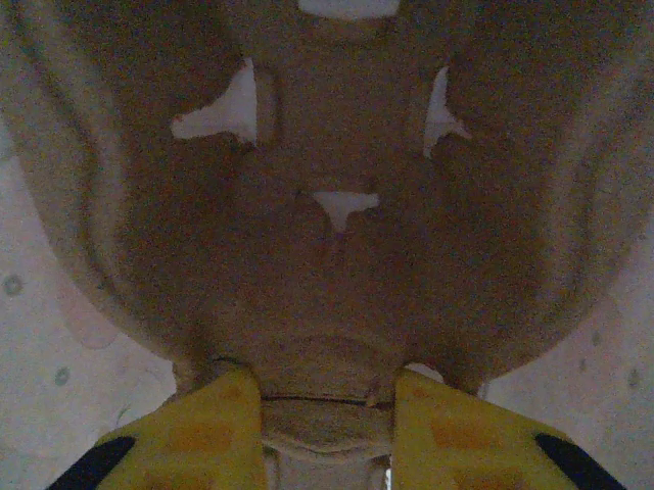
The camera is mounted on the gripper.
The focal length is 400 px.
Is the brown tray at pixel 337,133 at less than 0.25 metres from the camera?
yes
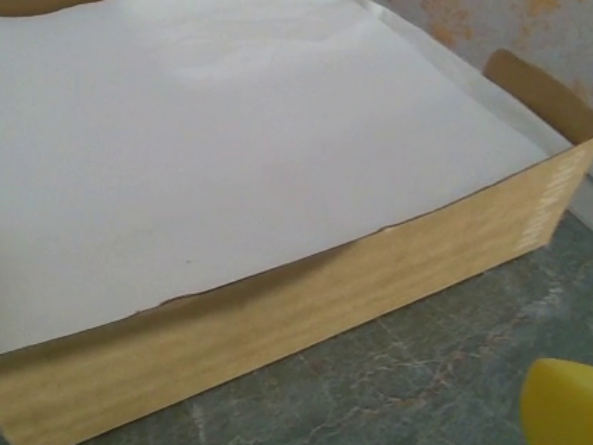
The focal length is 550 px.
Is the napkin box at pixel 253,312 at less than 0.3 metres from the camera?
yes
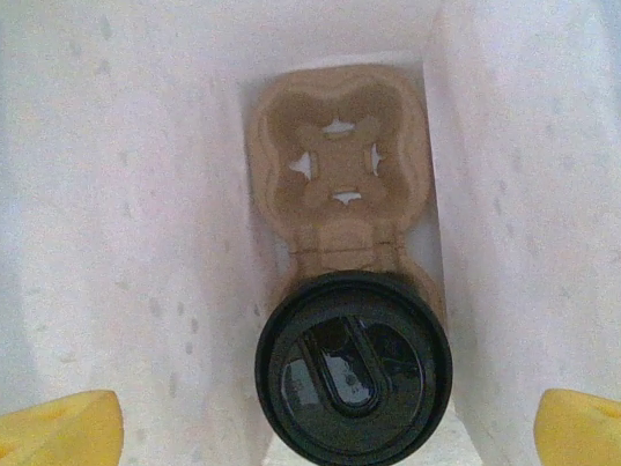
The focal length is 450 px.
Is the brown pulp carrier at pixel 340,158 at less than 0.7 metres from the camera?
yes
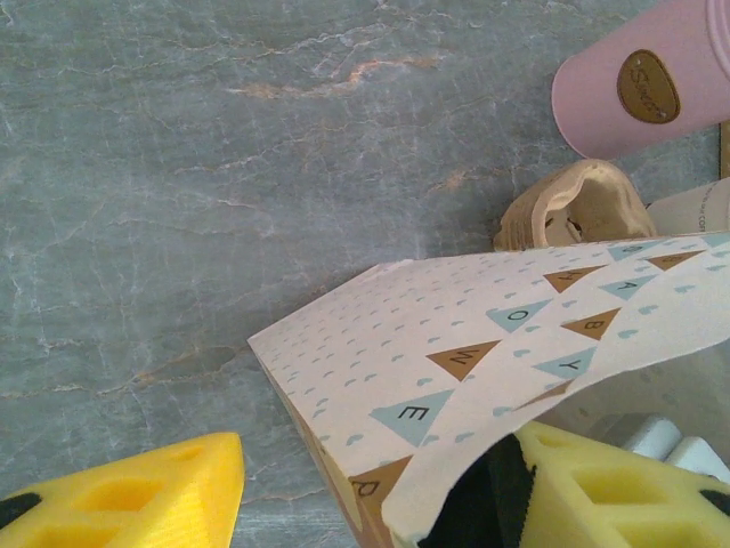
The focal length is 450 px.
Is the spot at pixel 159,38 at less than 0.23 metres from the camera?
no
